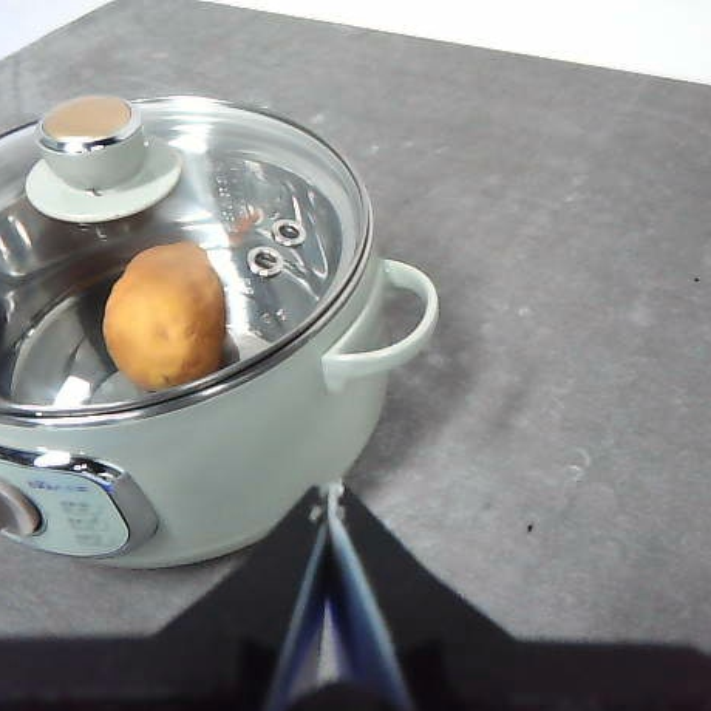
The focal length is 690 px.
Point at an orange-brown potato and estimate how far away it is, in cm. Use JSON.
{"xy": [164, 309], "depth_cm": 35.4}
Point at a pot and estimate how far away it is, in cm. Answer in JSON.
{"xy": [64, 459], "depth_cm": 27.5}
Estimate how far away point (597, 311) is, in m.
0.470
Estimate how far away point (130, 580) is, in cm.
36.7
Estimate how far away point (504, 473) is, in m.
0.391
